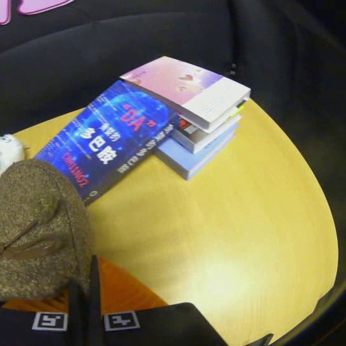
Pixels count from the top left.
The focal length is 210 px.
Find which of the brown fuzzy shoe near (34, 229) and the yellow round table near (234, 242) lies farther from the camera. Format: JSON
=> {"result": "yellow round table"}
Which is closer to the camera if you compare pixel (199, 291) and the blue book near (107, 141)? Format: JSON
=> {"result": "pixel (199, 291)"}
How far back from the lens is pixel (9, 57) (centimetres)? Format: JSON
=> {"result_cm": 33.1}
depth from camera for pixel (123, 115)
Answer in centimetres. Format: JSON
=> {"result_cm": 35.5}
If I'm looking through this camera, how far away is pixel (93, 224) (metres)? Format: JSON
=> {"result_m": 0.329}
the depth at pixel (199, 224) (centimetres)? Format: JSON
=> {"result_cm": 33.5}
